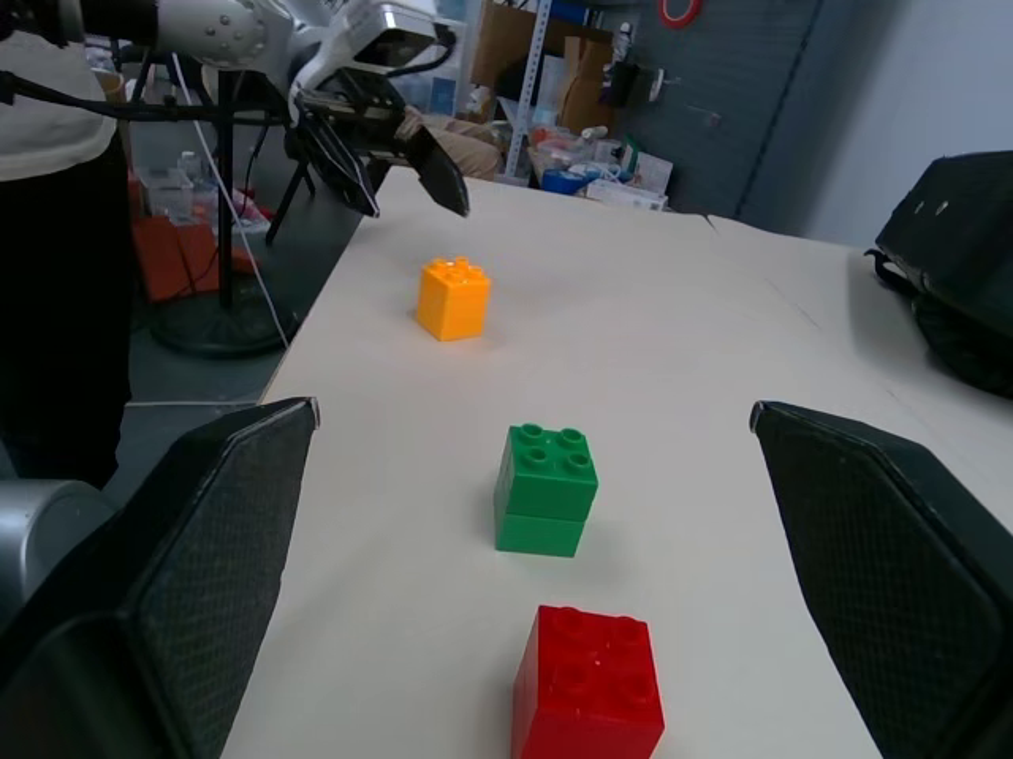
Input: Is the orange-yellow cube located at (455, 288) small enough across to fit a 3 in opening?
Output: Yep
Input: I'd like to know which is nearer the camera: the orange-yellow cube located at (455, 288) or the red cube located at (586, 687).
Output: The red cube
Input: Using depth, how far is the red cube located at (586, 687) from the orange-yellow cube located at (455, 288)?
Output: 9.7 in
